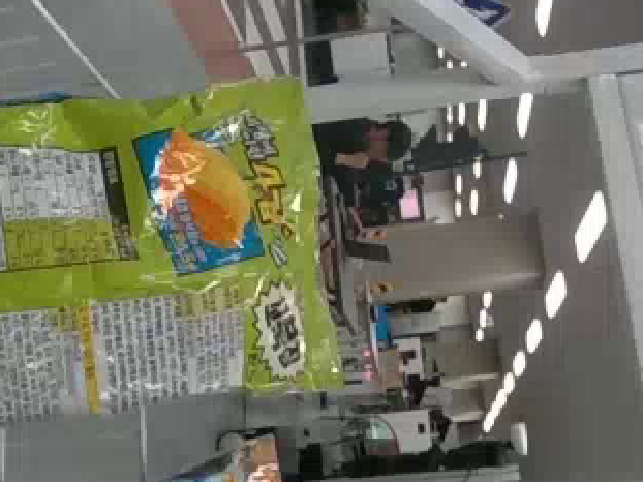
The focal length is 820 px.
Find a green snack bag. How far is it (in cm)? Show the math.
Pixel: (77, 255)
Edge pixels: (62, 101), (106, 412)
Size in the image = √((106 - 62)² + (412 - 101)²) = 314 px
Physical size ≈ 14.5 cm
Depth = focal length · physical size / size in the image = 820 · 14.5 / 314 = 37.9 cm
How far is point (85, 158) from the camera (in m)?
0.377
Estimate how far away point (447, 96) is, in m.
0.430
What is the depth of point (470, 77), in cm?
42.6
